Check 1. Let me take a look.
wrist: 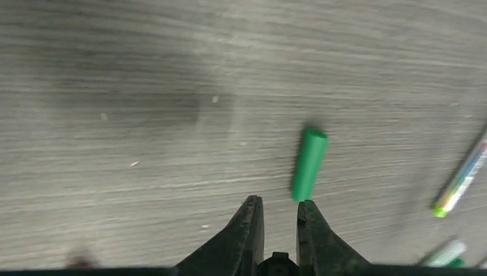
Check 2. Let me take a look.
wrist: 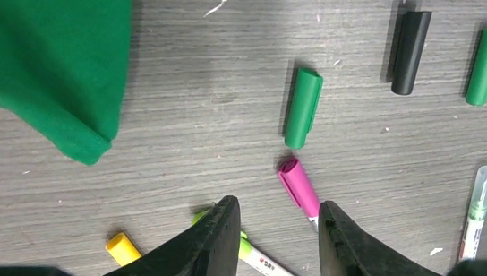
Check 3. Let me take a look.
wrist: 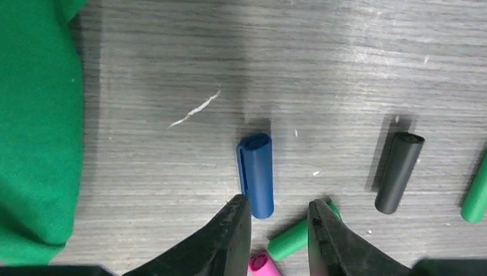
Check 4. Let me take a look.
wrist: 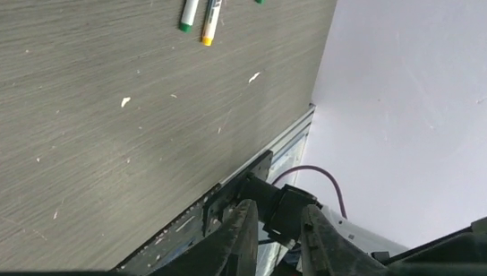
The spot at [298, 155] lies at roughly 0.894m from the camera.
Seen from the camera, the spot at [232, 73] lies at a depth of 0.479m.
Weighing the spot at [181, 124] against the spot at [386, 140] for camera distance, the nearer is the spot at [181, 124].
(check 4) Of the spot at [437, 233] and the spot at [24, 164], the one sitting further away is the spot at [437, 233].
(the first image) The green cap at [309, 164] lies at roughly 0.190m from the camera.
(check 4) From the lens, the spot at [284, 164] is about 0.838m away.
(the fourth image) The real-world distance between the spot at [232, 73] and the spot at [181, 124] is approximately 0.098m.
